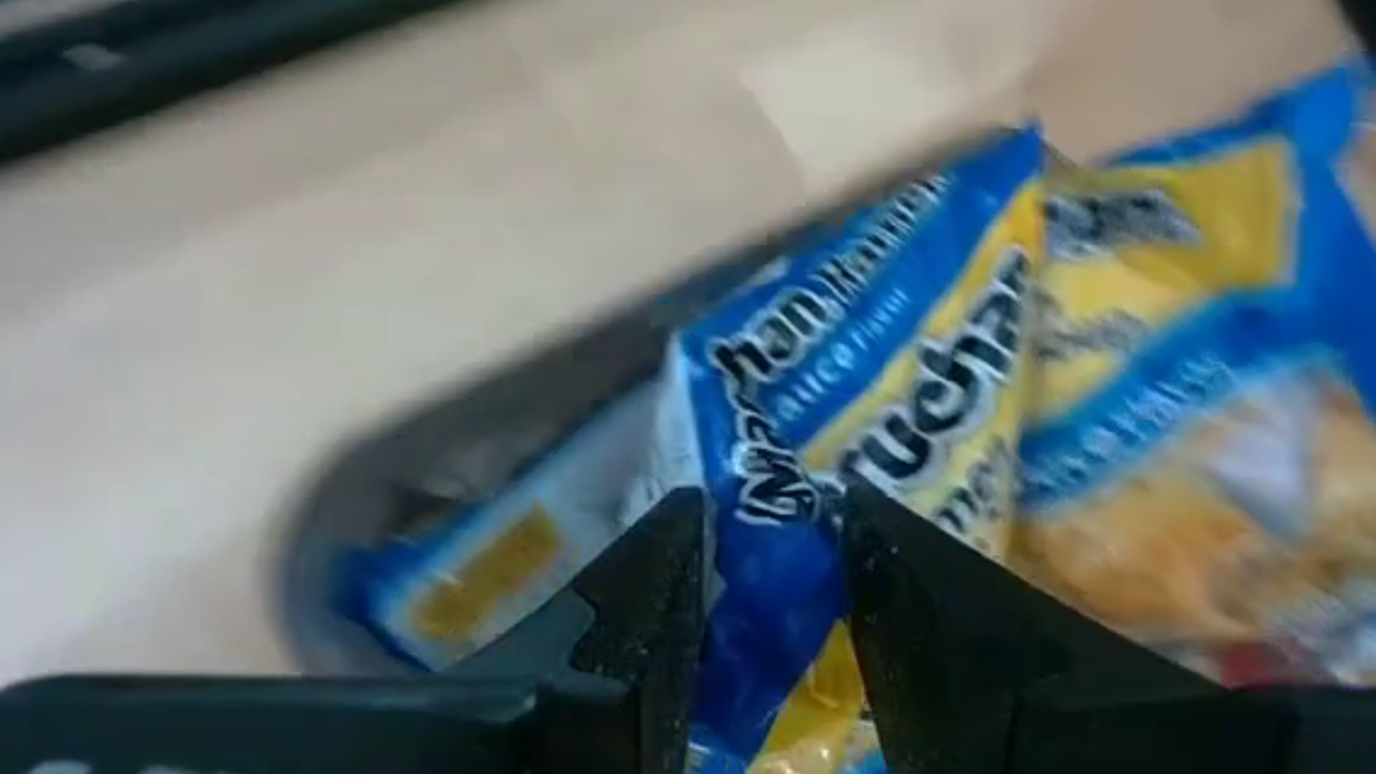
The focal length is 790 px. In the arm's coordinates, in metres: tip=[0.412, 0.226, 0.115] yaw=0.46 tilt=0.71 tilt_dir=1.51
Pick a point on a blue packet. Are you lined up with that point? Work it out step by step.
Blue packet: at (933, 423)
Spot straight below the gripper: (769, 516)
Offset right in the image: about 0.031 m
Offset up in the image: about 0.016 m
Image right, in the arm's axes = (cos(yaw), sin(yaw)) = (cos(0.46), sin(0.46)) = (0.896, 0.444)
Image up, in the arm's axes = (-sin(yaw), cos(yaw)) = (-0.444, 0.896)
Move = offset right * image right + offset up * image up = 0.031 * (0.896, 0.444) + 0.016 * (-0.444, 0.896) = (0.021, 0.028) m
Target = tip + move = (0.412, 0.226) + (0.021, 0.028) = (0.433, 0.254) m
Length of the move = sqrt(0.021^2 + 0.028^2) = 0.035 m
Lined up (within 0.02 m)? 0.035 >= 0.02, so no
